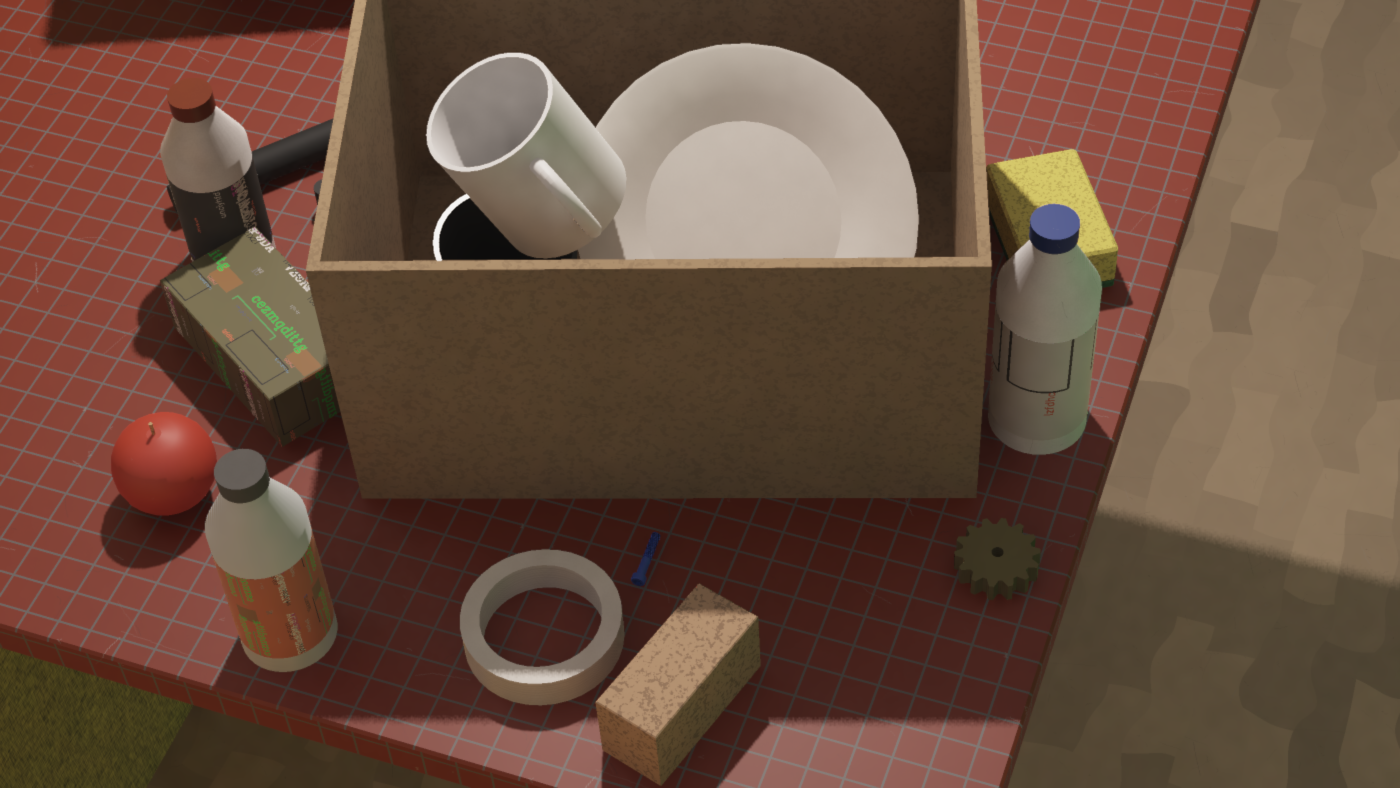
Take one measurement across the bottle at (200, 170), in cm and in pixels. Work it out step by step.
Physical span ≈ 5.7 cm
Endpoints: (168, 179), (252, 157)
Apparent span = √((252 − 168)² + (179 − 157)²) = 87 px
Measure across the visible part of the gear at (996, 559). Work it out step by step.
Physical span ≈ 5.3 cm
Endpoints: (954, 559), (1039, 559)
Apparent span = 1039 − 954 = 85 px
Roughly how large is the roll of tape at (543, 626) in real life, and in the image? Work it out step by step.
Physical span ≈ 9.9 cm
Endpoints: (462, 638), (622, 616)
Apparent span = √((622 − 462)² + (638 − 616)²) = 162 px
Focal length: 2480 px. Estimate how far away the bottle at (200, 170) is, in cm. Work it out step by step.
Depth = focal length × physical span / apparent span = 2480 × 5.7 / 87 = 162.5 cm
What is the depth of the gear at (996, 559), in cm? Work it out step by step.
Depth = focal length × physical span / apparent span = 2480 × 5.3 / 85 = 154.6 cm
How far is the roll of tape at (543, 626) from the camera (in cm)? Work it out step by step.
Depth = focal length × physical span / apparent span = 2480 × 9.9 / 162 = 151.6 cm
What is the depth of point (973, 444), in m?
1.56
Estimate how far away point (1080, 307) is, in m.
1.52
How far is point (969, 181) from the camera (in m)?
1.53
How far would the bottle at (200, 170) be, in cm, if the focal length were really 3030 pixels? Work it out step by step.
Depth = focal length × physical span / apparent span = 3030 × 5.7 / 87 = 198.5 cm
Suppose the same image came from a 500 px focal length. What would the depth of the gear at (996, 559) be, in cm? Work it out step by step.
Depth = focal length × physical span / apparent span = 500 × 5.3 / 85 = 31.2 cm
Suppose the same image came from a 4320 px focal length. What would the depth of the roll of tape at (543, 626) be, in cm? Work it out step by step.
Depth = focal length × physical span / apparent span = 4320 × 9.9 / 162 = 264.0 cm
